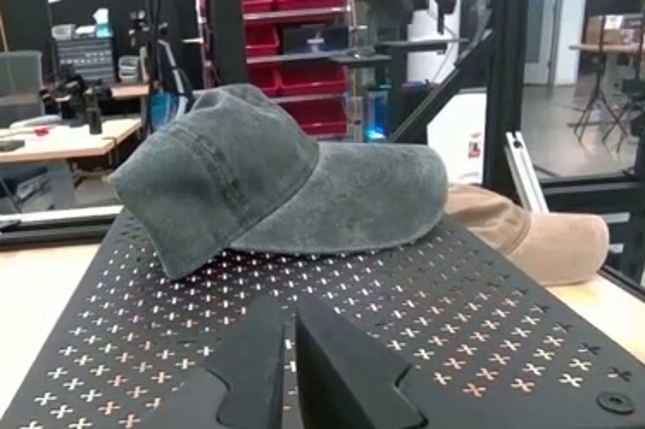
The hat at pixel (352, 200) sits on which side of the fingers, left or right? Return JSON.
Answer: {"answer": "right"}
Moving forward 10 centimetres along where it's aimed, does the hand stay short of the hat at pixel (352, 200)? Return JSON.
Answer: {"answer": true}
